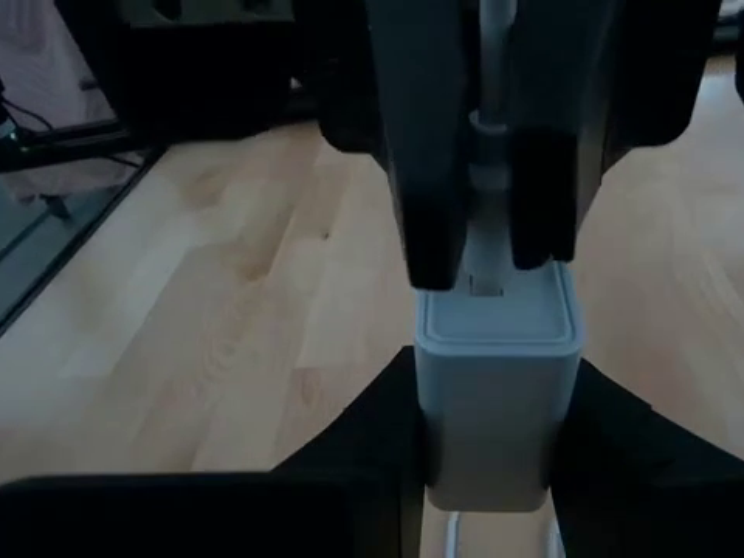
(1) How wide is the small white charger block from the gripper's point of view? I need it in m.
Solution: 0.022
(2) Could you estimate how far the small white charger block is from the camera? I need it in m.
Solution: 0.071
